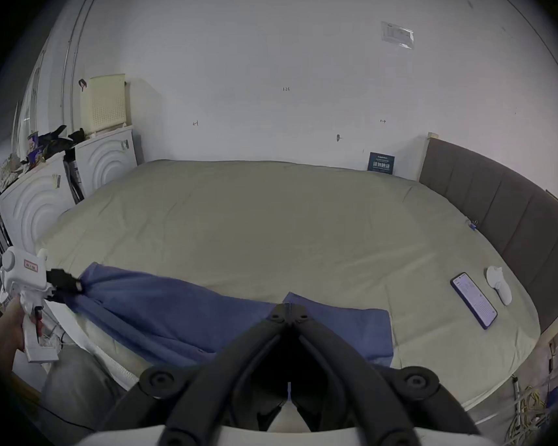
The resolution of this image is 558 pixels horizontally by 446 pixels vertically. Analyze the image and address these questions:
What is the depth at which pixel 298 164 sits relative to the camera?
3.524ft

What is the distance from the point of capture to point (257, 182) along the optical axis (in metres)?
0.797

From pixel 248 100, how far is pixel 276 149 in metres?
0.371

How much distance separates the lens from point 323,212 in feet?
1.874

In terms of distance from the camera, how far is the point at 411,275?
13.26 inches

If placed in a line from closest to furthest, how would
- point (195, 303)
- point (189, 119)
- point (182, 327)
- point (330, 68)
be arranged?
point (182, 327), point (195, 303), point (330, 68), point (189, 119)

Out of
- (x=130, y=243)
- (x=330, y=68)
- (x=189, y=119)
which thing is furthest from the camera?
(x=189, y=119)

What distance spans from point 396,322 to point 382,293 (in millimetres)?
69

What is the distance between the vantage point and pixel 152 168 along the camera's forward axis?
1022mm

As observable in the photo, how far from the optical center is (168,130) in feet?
3.830

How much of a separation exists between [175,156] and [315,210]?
1258 millimetres

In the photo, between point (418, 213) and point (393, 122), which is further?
point (393, 122)

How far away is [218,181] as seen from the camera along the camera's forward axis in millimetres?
803

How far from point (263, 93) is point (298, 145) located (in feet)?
1.320

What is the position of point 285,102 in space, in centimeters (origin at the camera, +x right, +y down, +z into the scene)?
(3.0, -72.5, 96.6)

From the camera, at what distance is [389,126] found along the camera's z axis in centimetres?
91.0

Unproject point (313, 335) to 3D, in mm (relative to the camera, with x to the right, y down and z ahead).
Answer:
(15, 50, 72)

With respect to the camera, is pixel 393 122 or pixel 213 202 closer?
pixel 213 202

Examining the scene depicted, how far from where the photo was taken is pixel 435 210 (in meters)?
0.568

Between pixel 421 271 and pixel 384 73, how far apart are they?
44.09 inches

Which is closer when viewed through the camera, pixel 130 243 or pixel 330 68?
pixel 130 243

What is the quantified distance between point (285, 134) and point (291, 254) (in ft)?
2.973

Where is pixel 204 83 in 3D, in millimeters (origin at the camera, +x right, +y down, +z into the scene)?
(-519, -934, 955)
